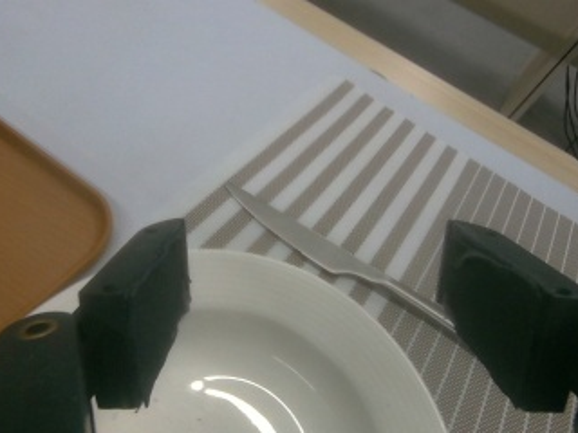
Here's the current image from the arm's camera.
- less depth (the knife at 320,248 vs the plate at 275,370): plate
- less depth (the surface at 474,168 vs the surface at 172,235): surface at 172,235
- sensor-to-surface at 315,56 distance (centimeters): 40
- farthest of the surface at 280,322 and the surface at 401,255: surface at 401,255
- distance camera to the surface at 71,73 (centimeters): 31
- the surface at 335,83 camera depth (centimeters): 38
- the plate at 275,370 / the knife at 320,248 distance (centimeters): 9
